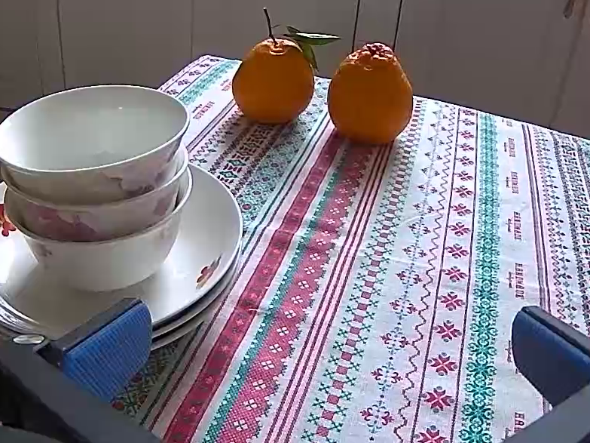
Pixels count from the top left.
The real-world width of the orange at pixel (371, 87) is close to 8.0 centimeters.
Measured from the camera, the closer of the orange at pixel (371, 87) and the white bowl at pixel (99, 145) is the white bowl.
